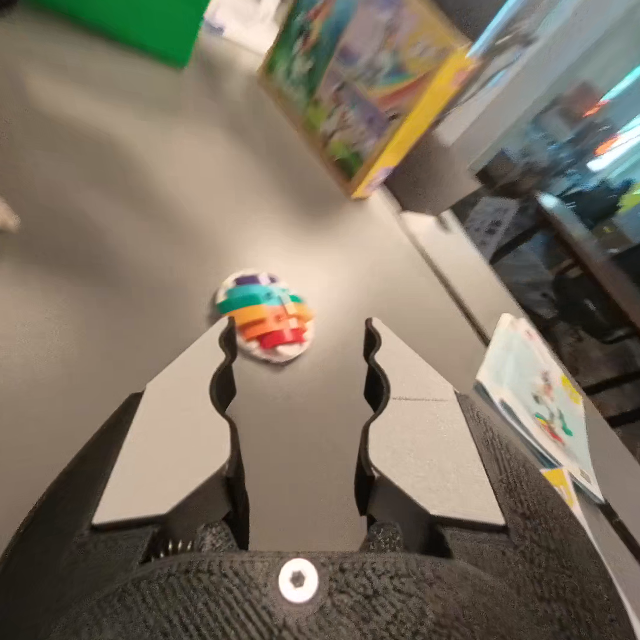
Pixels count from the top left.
Looking through the camera, the spot at pixel column 387, row 55 is about 32.1 cm away.
Looking through the camera, the spot at pixel column 190, row 0 is about 28.0 cm away.
Looking through the camera, the spot at pixel column 119, row 284 is about 16.3 cm away.
Looking through the camera, the spot at pixel column 177, row 93 is about 29.4 cm away.
Looking through the camera, the spot at pixel column 629, row 365 is about 406.6 cm away.
Looking through the camera, the spot at pixel column 297, row 534 is about 14.1 cm away.
Relative to the camera, the spot at pixel column 260, row 298 sits at a depth of 19.6 cm.
The distance of the spot at pixel column 260, row 298 from the spot at pixel column 177, row 93 is about 22.1 cm.
